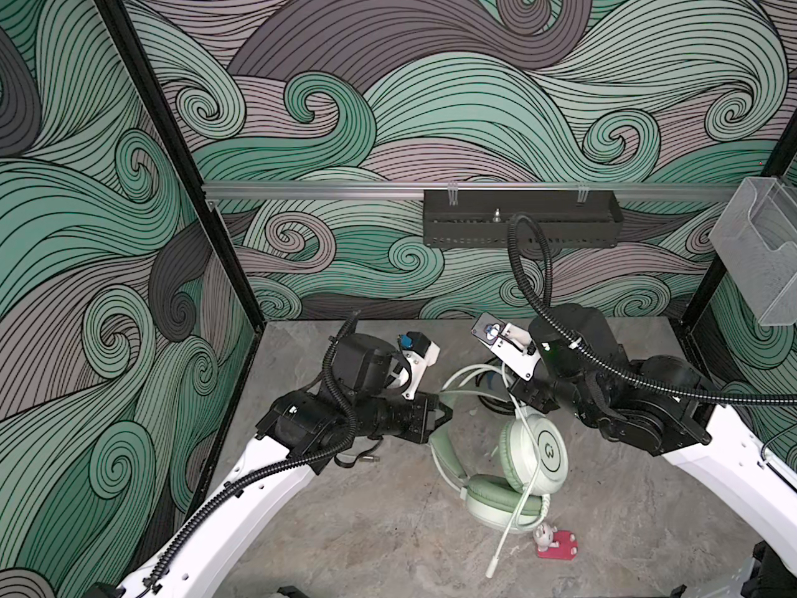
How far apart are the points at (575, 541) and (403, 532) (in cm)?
32.7
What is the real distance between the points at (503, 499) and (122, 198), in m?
0.806
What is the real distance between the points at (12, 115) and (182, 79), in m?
0.322
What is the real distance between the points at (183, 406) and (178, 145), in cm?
52.5
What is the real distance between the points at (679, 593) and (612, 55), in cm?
90.0
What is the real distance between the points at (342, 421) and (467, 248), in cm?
71.1
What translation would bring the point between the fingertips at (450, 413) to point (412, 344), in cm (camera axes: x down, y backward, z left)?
-10.4, 7.3, 5.2
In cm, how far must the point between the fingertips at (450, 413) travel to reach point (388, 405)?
14.1
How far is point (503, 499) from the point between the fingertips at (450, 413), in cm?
18.7
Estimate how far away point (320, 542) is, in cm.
86.0
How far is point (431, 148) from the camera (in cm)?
91.8
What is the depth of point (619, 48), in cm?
80.4
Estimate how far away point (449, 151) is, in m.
0.928
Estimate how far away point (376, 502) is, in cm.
91.4
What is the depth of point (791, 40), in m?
0.785
